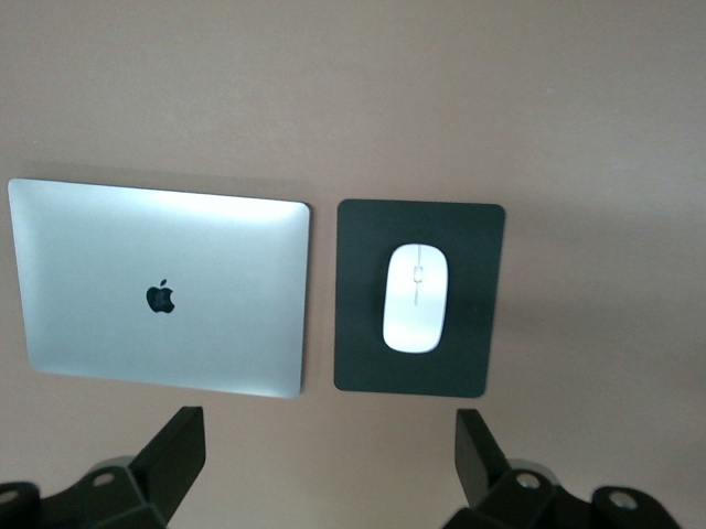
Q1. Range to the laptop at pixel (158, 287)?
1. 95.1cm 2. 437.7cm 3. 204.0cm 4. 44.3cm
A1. 4

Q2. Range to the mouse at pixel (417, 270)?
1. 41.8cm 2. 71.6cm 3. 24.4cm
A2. 1

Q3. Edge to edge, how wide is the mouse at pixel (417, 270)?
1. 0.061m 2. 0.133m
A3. 1

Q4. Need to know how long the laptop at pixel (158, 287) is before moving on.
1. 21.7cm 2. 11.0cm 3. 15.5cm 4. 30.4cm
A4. 4

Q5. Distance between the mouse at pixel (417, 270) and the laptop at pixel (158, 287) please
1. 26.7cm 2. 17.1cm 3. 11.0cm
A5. 1

